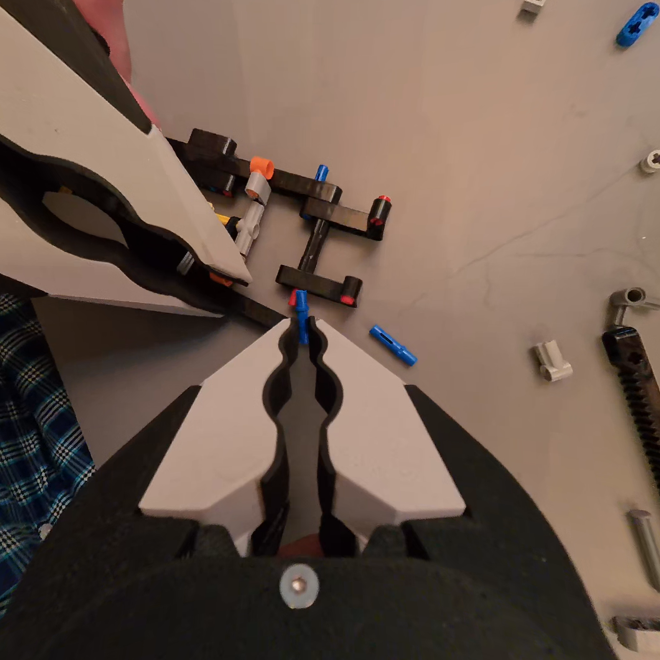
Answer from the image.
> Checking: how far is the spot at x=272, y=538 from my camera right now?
Roughly 14.7 cm
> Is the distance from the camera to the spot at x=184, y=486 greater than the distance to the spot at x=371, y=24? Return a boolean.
False
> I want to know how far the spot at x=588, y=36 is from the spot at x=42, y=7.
Roughly 19.8 cm
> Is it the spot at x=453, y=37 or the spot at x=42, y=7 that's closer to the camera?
The spot at x=42, y=7
